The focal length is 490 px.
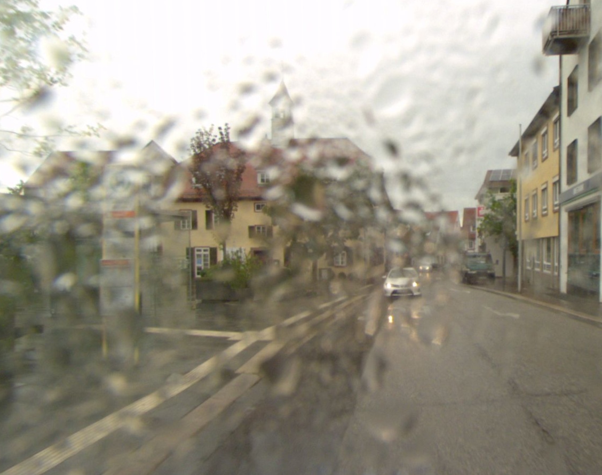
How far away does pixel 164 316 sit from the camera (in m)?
14.7

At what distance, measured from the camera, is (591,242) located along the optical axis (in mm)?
16628

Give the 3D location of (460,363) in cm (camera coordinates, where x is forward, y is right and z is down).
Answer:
(744, 263, 205)

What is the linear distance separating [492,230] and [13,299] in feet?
141

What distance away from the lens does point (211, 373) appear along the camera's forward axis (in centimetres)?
747

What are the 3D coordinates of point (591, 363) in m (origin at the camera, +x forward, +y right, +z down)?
(6.78, 4.55, 1.97)

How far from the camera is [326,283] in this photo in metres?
36.4

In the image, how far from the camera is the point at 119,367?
8.06m

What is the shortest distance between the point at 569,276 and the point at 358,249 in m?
18.8

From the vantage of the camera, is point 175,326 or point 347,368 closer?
point 347,368

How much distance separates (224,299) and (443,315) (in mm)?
7884

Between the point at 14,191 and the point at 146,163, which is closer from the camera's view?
the point at 14,191

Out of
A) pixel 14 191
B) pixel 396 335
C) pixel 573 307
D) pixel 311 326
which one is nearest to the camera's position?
pixel 396 335

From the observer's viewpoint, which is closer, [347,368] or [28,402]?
[28,402]

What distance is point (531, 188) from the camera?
31644mm

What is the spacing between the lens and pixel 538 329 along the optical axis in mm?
10492

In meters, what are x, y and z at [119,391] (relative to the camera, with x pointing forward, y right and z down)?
(6.82, -2.29, 2.05)

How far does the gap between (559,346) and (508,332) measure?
6.57 feet

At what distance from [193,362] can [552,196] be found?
23471 millimetres

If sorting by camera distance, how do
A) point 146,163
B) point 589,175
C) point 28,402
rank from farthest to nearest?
point 146,163 > point 589,175 > point 28,402

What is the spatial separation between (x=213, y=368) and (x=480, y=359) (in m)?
4.32

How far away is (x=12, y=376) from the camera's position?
7737 mm

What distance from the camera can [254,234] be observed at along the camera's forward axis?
1573 inches
